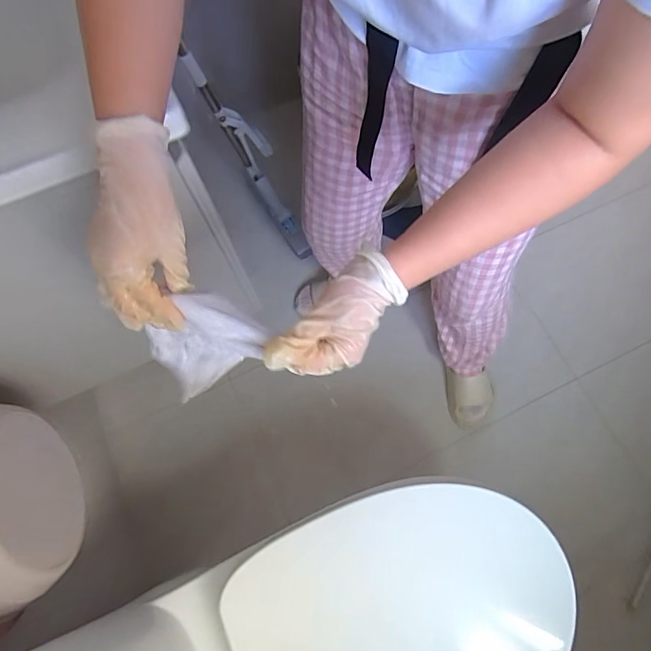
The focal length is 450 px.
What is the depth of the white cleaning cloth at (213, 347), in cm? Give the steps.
Edge pixels: (158, 362), (244, 313)
True size ≈ 9.4 cm
Apparent size = sqrt((244 - 158)^2 + (362 - 313)^2) = 99 px
Distance = focal length * true size / apparent size = 450 * 9.4 / 99 = 42.7 cm
